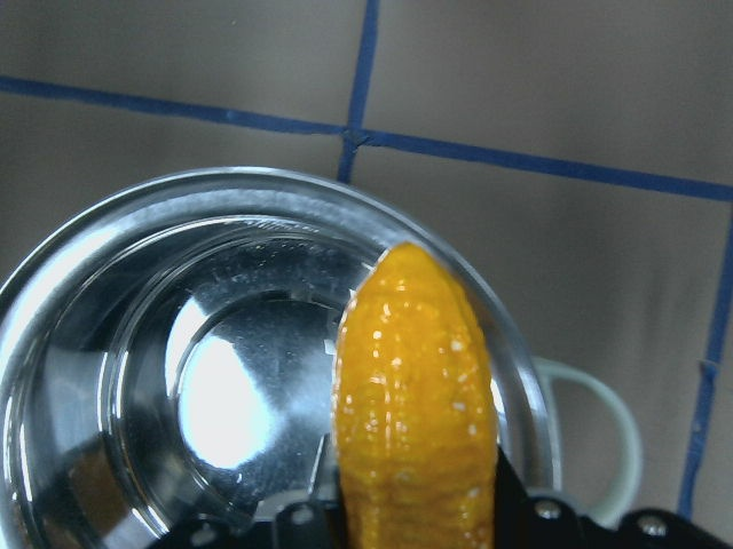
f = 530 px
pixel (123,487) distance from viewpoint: 24.2 centimeters
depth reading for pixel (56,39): 29.9 centimeters
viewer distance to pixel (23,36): 29.9 centimeters
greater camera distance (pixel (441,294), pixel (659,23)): pixel (659,23)
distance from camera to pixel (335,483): 12.9 centimeters
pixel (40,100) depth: 30.1 centimeters
